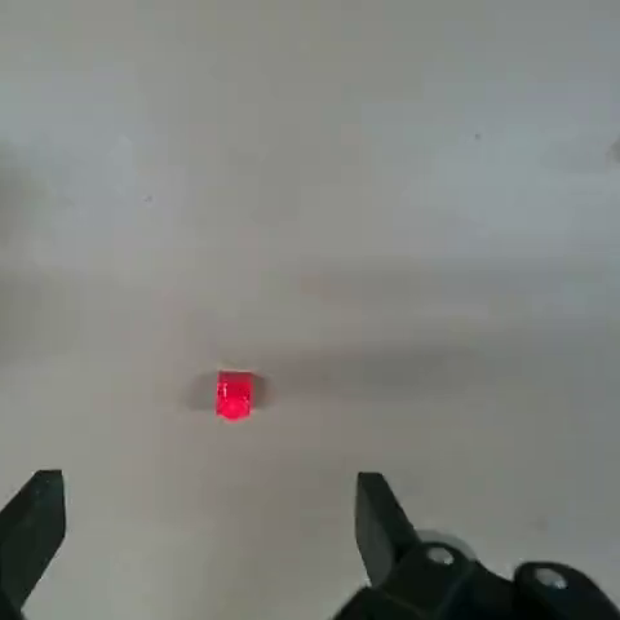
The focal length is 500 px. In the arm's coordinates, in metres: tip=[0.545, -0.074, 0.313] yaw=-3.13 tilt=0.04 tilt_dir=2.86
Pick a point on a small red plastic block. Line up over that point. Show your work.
Small red plastic block: at (233, 399)
Spot straight below the gripper: (224, 325)
Gap right in the picture: about 0.007 m
Gap up in the picture: about -0.057 m
Picture right, in the arm's axes = (cos(yaw), sin(yaw)) = (cos(-3.13), sin(-3.13)) = (-1.000, -0.012)
Picture up, in the arm's axes = (-sin(yaw), cos(yaw)) = (0.012, -1.000)
Move = gap right * picture right + gap up * picture up = 0.007 * (-1.000, -0.012) + (-0.057) * (0.012, -1.000) = (-0.008, 0.057) m
Target = tip + move = (0.545, -0.074) + (-0.008, 0.057) = (0.537, -0.017) m
Length of the move = sqrt((-0.008)^2 + 0.057^2) = 0.058 m
Lined up to begin with (within 0.02 m)? 0.058 >= 0.02, so no
